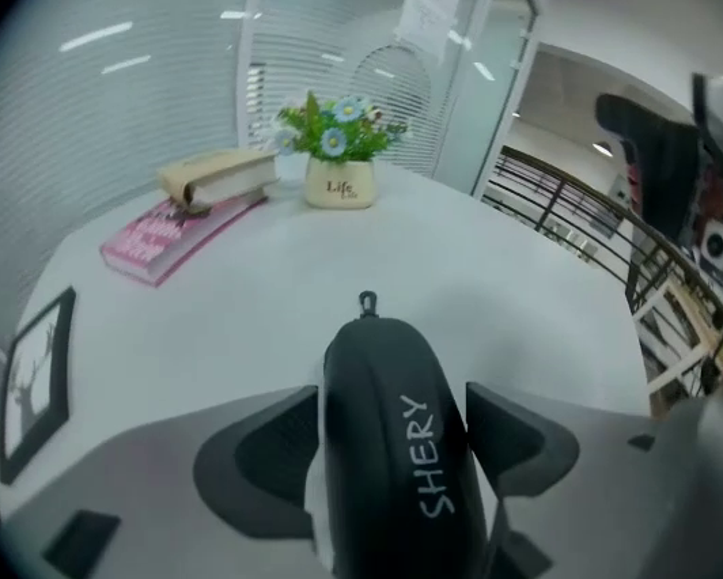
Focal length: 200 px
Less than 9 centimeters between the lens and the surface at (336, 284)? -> no
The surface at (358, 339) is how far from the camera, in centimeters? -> 11
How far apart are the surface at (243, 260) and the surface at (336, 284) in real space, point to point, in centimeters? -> 12
